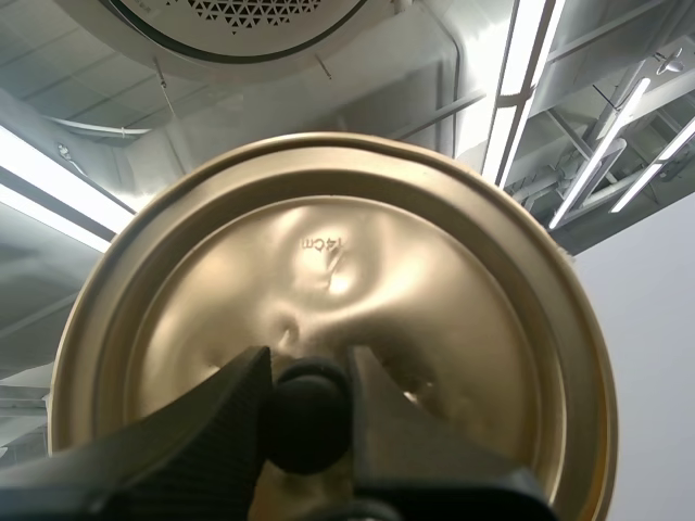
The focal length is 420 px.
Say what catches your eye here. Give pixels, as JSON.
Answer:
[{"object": "lid", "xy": [327, 282]}]

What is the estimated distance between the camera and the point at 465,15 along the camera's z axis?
1709mm

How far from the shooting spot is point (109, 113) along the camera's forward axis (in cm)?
156.3

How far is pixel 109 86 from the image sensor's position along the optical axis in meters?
1.479

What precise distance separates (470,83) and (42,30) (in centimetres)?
169.7

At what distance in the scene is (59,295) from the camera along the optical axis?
6.970 feet

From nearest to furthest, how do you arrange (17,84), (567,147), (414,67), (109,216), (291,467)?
(291,467) < (109,216) < (17,84) < (414,67) < (567,147)

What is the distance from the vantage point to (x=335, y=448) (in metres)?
0.115

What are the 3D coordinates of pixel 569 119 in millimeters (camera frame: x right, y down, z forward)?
(1534, -1000, 2998)

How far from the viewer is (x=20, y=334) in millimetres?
2287

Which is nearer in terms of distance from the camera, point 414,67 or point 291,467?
point 291,467

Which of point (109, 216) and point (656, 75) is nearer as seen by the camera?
point (109, 216)

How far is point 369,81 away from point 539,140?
185.2 centimetres

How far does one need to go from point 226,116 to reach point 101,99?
1.484 ft

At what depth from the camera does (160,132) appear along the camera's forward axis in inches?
67.37

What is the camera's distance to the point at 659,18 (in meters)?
2.096

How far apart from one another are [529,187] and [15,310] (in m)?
3.716

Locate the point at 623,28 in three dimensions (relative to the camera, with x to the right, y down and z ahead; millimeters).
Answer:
(1332, -1146, 2072)
